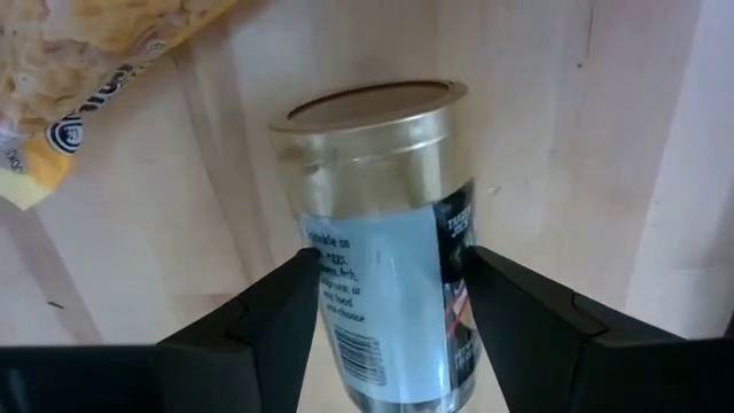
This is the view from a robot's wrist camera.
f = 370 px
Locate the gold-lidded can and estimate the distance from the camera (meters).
[390, 286], 0.102 metres
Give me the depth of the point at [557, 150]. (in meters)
0.148 metres.
